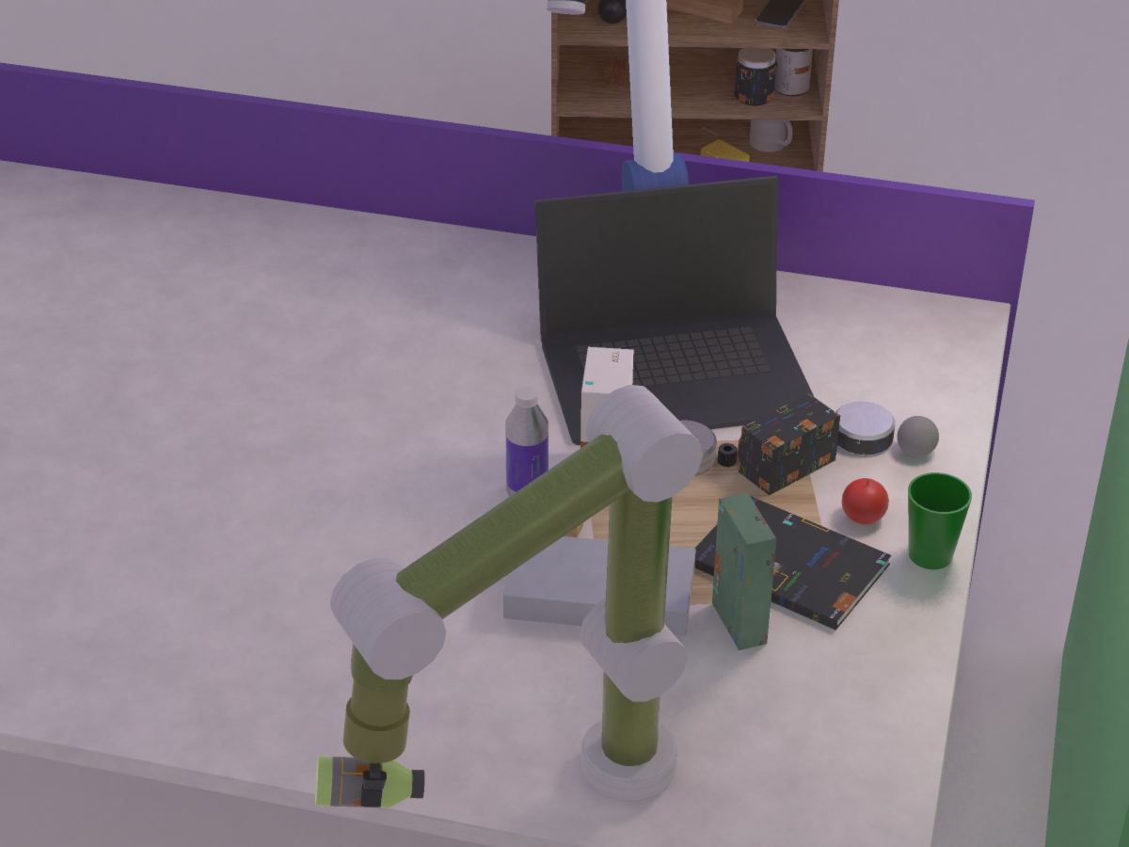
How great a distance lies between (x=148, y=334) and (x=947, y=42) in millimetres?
2802

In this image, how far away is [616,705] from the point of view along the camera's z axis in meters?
2.401

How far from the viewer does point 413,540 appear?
2.809m

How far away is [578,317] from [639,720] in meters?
0.871

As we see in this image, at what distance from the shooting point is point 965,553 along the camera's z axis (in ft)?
9.171

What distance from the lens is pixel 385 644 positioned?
2.104 metres

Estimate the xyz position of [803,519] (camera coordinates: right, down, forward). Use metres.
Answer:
(0.314, 0.127, 2.822)

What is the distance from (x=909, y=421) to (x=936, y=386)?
169 millimetres

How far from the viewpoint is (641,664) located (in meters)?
2.331

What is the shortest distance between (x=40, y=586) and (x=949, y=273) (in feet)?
4.617

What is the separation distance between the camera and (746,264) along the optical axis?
10.313 ft

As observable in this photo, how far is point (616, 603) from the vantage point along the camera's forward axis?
231.0cm

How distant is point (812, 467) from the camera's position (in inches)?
114.73

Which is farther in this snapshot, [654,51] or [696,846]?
[654,51]

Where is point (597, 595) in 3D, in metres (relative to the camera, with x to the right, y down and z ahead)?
(0.041, 0.213, 2.671)

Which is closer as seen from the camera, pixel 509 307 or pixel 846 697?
pixel 846 697

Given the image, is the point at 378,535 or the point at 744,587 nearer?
the point at 744,587
